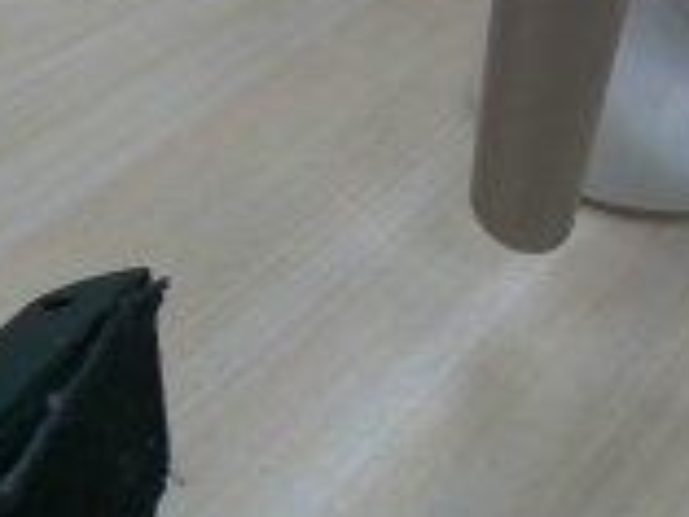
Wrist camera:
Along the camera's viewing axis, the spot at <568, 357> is 16.6 centimeters out.
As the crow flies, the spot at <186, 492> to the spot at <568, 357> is 6.8 centimeters.
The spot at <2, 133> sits 20.8 centimeters from the camera.
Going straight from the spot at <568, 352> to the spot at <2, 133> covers 12.6 centimeters.
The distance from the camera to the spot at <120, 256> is 18.5 centimeters.
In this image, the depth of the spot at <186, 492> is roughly 15.4 centimeters.
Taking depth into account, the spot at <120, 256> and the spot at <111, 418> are 10.1 centimeters apart.
